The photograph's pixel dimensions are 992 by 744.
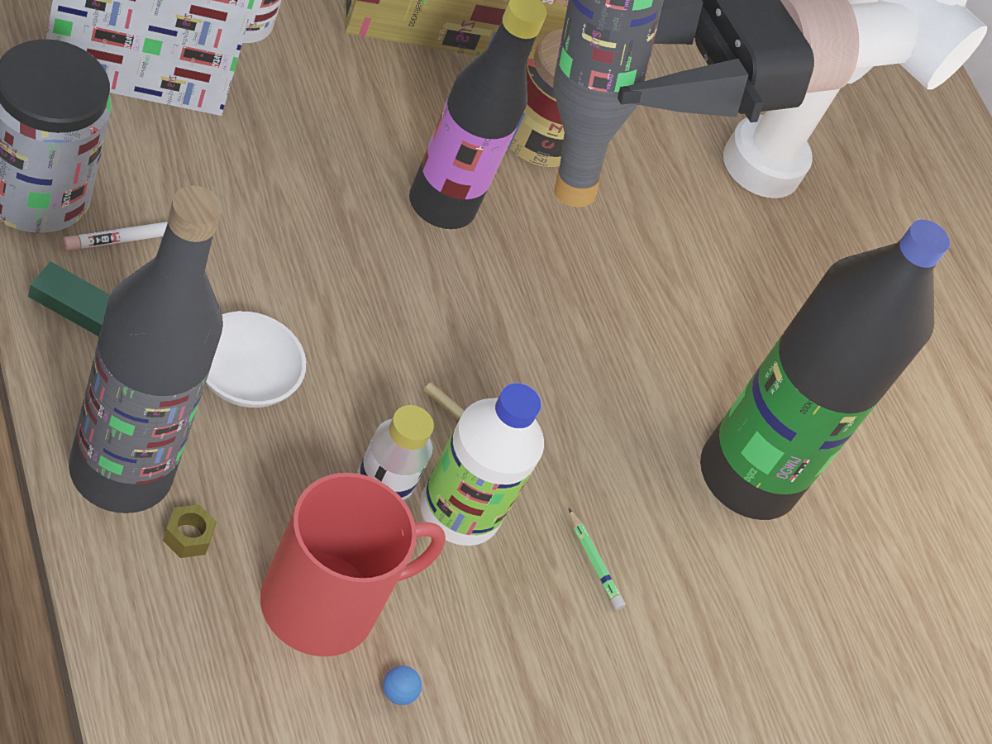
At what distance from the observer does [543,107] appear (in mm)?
1659

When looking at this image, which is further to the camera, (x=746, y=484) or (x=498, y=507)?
(x=746, y=484)

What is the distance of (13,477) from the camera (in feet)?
7.74

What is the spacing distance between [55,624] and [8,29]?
54.9 centimetres

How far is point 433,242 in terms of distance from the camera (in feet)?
5.35

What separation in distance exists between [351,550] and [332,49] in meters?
0.52

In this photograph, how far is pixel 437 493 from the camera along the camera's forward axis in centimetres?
144.0

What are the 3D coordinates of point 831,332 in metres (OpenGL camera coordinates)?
(0.239, 0.028, -1.396)

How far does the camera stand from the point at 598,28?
4.084ft

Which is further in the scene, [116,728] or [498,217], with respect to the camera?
[498,217]

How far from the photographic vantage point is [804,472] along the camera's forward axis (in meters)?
1.51

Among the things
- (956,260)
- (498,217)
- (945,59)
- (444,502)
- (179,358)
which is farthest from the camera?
(956,260)

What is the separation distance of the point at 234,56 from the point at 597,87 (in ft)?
1.37

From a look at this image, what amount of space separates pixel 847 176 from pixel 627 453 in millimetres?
430

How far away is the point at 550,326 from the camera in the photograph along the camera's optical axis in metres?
1.62

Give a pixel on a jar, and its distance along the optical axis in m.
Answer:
[50,133], 1.421 m

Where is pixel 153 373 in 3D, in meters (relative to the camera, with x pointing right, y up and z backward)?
(-0.220, -0.001, -1.257)

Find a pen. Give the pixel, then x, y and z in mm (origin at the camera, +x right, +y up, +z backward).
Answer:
(113,236), at (-297, 105, -1519)

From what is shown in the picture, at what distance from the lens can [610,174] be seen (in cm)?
174.0
